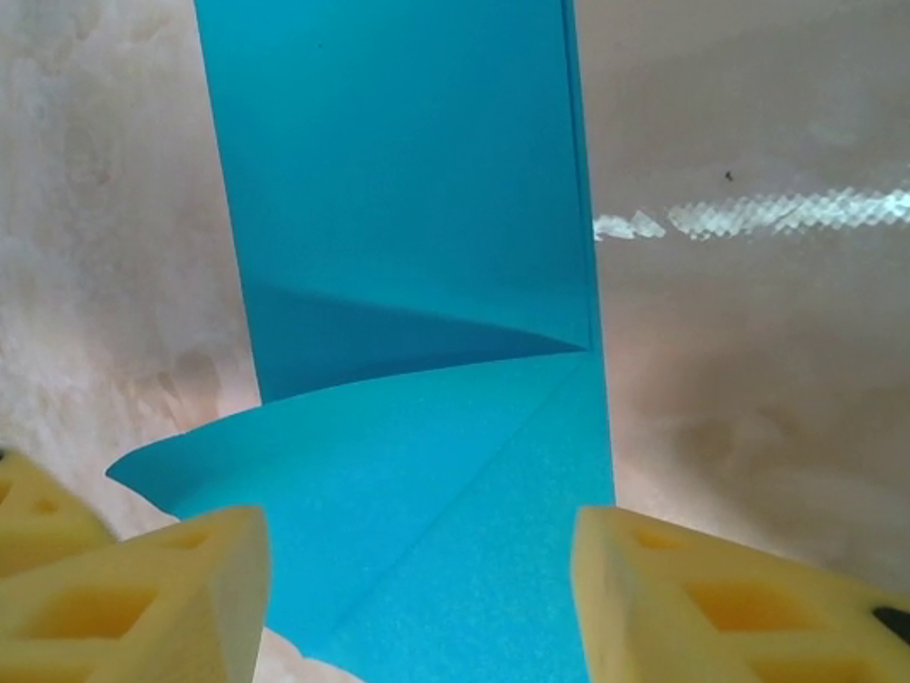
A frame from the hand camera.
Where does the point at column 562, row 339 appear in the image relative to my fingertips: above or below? The point at column 562, row 339 appears above the fingertips in the image.
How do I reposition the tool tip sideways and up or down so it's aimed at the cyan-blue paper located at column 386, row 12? That's 0.006 meters to the left and 0.064 meters up.
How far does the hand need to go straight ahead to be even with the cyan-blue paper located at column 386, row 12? Estimated 0.065 meters.
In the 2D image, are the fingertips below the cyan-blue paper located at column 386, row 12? Yes.
